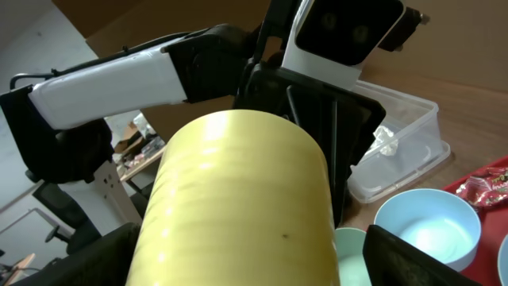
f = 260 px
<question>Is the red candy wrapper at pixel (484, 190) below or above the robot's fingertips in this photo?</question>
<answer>above</answer>
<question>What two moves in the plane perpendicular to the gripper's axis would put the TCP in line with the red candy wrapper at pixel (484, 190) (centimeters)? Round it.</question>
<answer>32 centimeters right, then 14 centimeters down</answer>
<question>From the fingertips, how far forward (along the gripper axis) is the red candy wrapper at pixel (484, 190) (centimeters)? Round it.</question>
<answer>~23 centimeters</answer>
